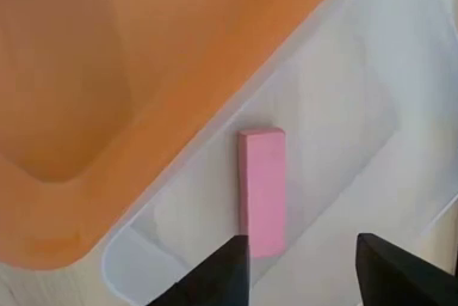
### What's the horizontal offset of the orange tray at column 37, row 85 from the tool tip in this view in inches? Answer in JSON. Positive means right.
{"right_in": -4.5}

### how far ahead along the gripper direction is the orange tray
(Unit: inches) Answer in JSON.
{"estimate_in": 3.4}

### From the camera, how far is the pink block in inches? Answer in JSON.
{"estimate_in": 8.8}

### Which way is the pink block, left or right of the gripper jaws? Answer in JSON.
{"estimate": "left"}

### How much do I need to move up or down, in my own frame, to center the gripper on the orange tray in inches? Answer in JSON. Use signs: + is up.
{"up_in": 1.5}

